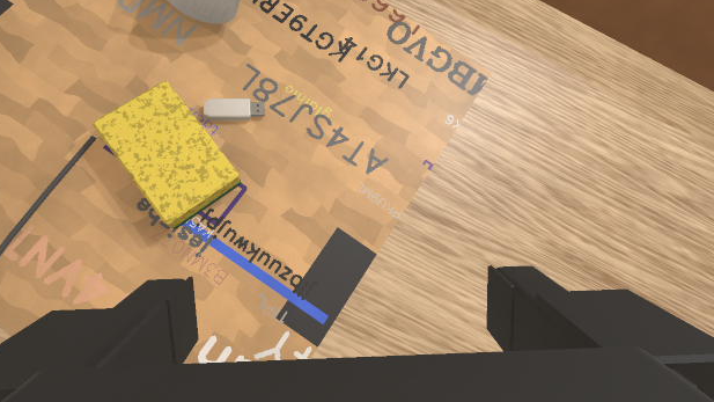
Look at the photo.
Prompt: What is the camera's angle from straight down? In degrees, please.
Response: 17

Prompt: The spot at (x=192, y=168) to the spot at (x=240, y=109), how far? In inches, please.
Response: 2.7

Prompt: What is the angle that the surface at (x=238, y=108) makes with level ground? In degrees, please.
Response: 0

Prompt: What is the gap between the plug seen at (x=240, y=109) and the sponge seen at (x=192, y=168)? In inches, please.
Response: 0.3

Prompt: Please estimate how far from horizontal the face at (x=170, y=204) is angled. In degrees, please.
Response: 0

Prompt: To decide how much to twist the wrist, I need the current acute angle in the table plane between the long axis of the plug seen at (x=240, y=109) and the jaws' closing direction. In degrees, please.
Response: 2

